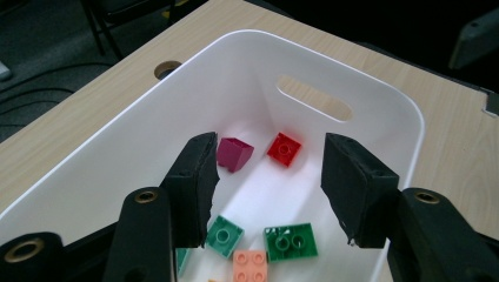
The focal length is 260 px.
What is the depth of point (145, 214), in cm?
6.2
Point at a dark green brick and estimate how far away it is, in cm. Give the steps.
Pixel: (290, 241)
Opposite edges: (267, 245), (313, 239)
Size in the image = sqrt((313 - 267)^2 + (245 - 239)^2) = 46 px
True size ≈ 4.6 cm
Distance from the camera = focal length * true size / size in the image = 260 * 4.6 / 46 = 26.0 cm
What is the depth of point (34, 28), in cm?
149.8
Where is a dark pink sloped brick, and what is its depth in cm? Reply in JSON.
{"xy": [234, 154], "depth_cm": 29.9}
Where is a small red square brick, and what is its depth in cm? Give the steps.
Pixel: (284, 148)
Opposite edges: (277, 161), (290, 139)
Size in the image = sqrt((290 - 277)^2 + (161 - 139)^2) = 26 px
True size ≈ 3.1 cm
Distance from the camera = focal length * true size / size in the image = 260 * 3.1 / 26 = 31.0 cm
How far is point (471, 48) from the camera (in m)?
0.14
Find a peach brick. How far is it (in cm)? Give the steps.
Pixel: (250, 266)
Opposite edges: (233, 266), (267, 266)
Size in the image = 267 - 233 = 34 px
True size ≈ 3.2 cm
Distance from the camera = focal length * true size / size in the image = 260 * 3.2 / 34 = 24.5 cm
